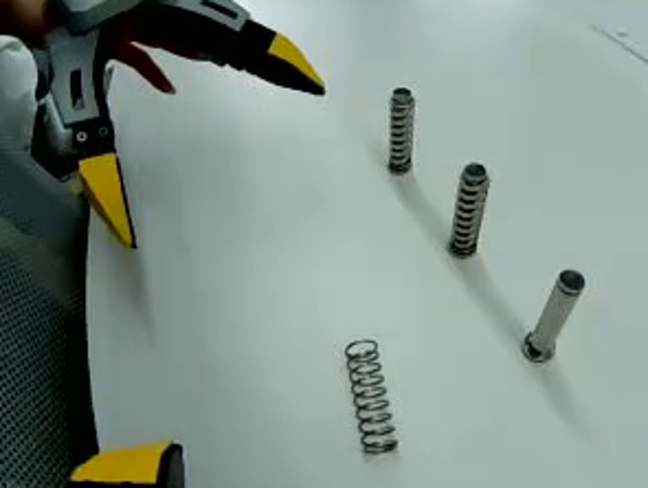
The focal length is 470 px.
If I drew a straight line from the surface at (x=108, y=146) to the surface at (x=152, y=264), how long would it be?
~8.2 cm.
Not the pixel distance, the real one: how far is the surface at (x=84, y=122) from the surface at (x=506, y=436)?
~25.3 cm.
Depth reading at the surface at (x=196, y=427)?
~20.3 cm.
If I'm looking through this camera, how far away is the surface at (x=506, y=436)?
~18.1 cm.
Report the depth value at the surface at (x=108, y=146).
~21.6 cm.
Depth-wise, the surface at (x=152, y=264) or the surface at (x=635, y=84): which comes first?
The surface at (x=152, y=264).
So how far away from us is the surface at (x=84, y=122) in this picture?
~21.3 cm.
